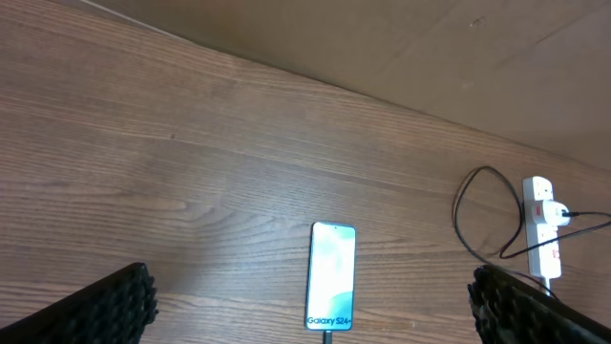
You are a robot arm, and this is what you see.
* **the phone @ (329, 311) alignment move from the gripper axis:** right 36 mm and down 322 mm
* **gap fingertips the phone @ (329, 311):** 414 mm
